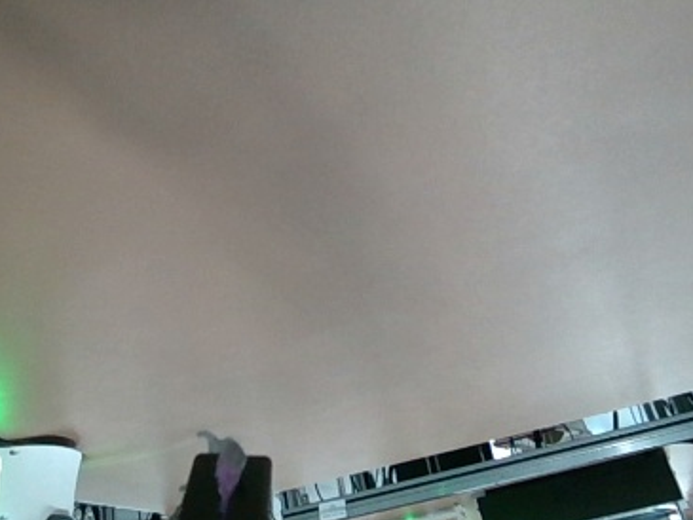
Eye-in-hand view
Prompt: Which lies at the greater depth: the spot at (547, 183) or the spot at (530, 241)?
(A) the spot at (530, 241)
(B) the spot at (547, 183)
Response: A

Prompt: What's the depth to the spot at (238, 86)?
(A) 0.22 m
(B) 0.39 m
Response: B

Prompt: What's the depth to the spot at (194, 298)?
(A) 0.95 m
(B) 0.62 m
Response: B

Prompt: Given the spot at (369, 405) and the spot at (116, 160), return the one closer to the camera.
(A) the spot at (369, 405)
(B) the spot at (116, 160)
Response: B

Prompt: Estimate how far from the lens the spot at (297, 365) is.
(A) 0.37 m
(B) 0.82 m
(C) 0.55 m
Response: B

Prompt: For the log: distance between the spot at (116, 160) and the spot at (369, 405)?
(A) 0.32 m
(B) 0.46 m
(C) 0.98 m
(D) 0.67 m
Response: D

Prompt: Based on this photo, what's the distance between the spot at (547, 183) and the spot at (194, 298)?
(A) 0.30 m
(B) 0.48 m
Response: A

